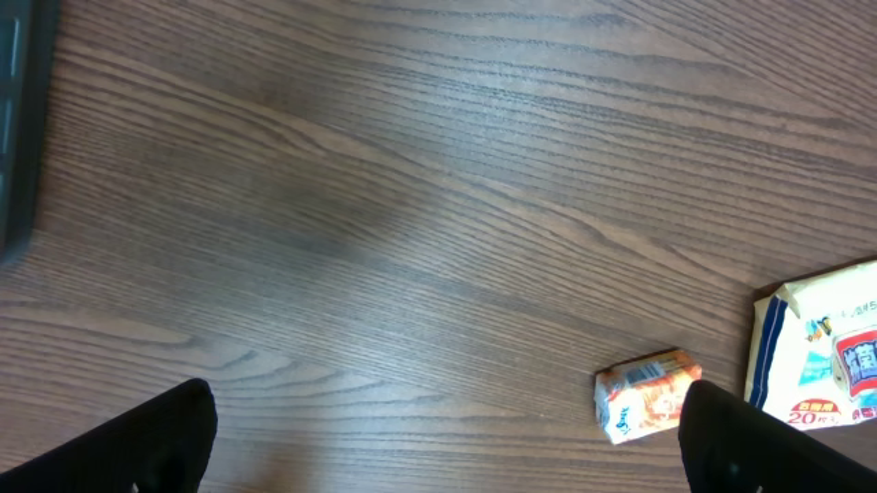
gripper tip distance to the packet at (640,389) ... 11.1 inches.
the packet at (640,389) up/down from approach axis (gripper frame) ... 6.4 inches down.
